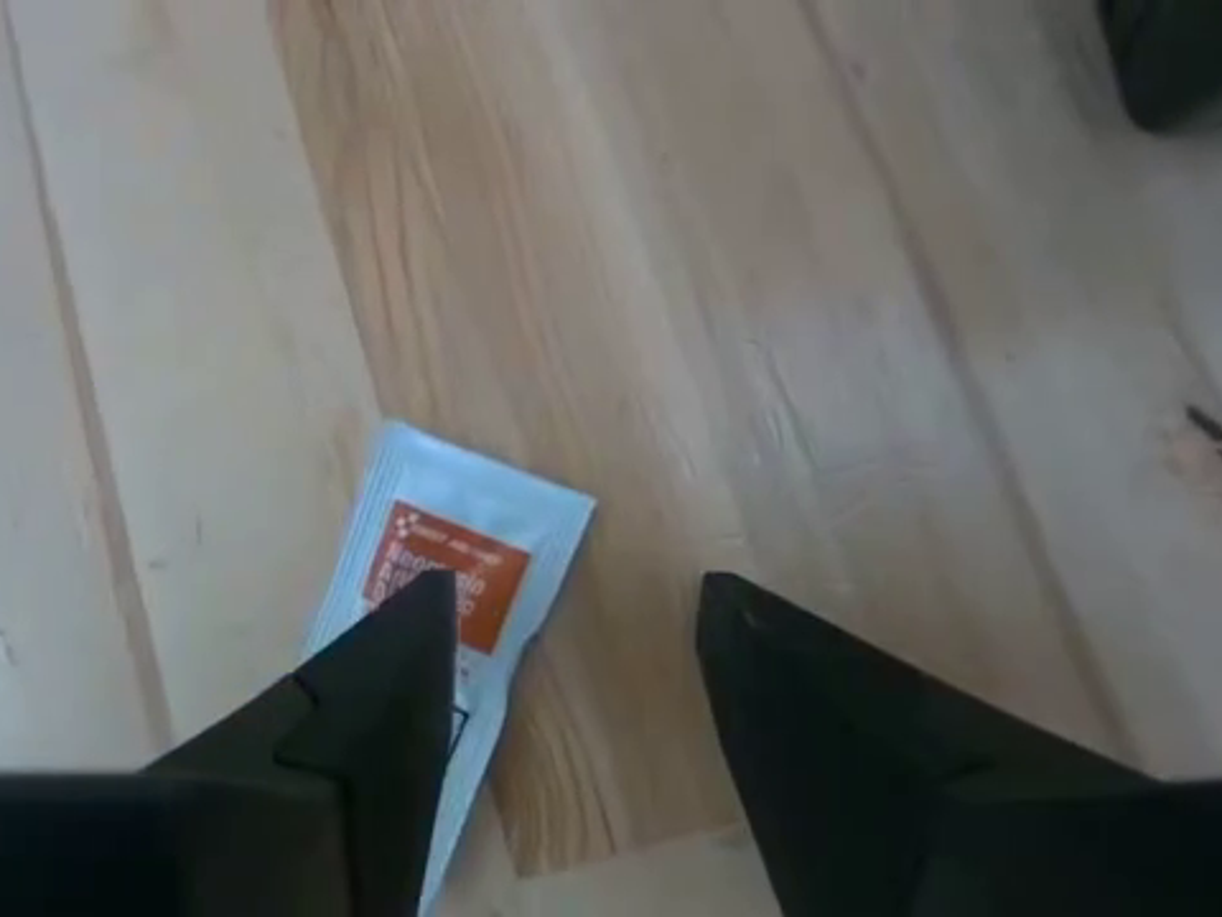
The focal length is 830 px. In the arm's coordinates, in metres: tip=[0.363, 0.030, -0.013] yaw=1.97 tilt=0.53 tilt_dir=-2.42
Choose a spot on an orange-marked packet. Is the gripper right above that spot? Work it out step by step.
Orange-marked packet: at (492, 589)
Going straight down, the gripper lands at: (585, 602)
Error right in the picture ≈ -0.012 m
Error up in the picture ≈ 0.002 m
Picture right, in the arm's axes = (cos(yaw), sin(yaw)) = (cos(1.97), sin(1.97)) = (-0.389, 0.921)
Picture up, in the arm's axes = (-sin(yaw), cos(yaw)) = (-0.921, -0.389)
Move = error right · picture right + error up · picture up = -0.012 · (-0.389, 0.921) + 0.002 · (-0.921, -0.389) = (0.003, -0.012) m
New position = tip + move = (0.363, 0.030) + (0.003, -0.012) = (0.366, 0.018) m
Distance to move = √(0.003² + (-0.012)²) = 0.012 m
Lined up (within 0.02 m)? 0.012 < 0.02, so yes
